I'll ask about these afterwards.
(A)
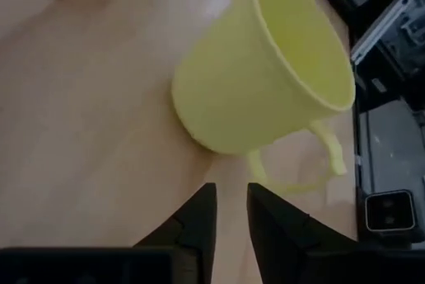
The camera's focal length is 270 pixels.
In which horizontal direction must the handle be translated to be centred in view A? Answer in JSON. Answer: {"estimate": "left"}
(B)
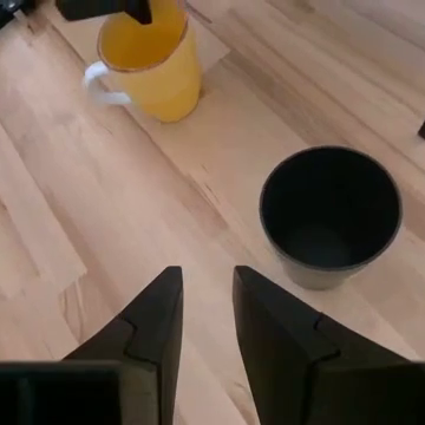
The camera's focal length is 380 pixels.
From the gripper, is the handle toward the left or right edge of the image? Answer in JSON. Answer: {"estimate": "left"}
